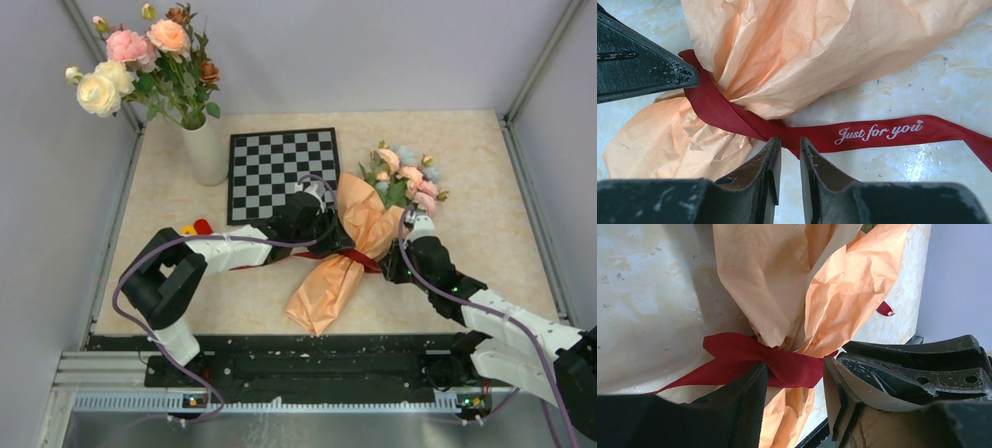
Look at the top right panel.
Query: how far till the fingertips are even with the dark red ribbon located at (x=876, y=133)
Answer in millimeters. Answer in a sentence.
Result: The fingertips would come level with the dark red ribbon located at (x=876, y=133) after a forward move of 17 millimeters.
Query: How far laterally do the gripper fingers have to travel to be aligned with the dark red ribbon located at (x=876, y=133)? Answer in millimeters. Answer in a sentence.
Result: Centering the tool tip on the dark red ribbon located at (x=876, y=133) calls for a sideways translation of 74 millimeters to the right.
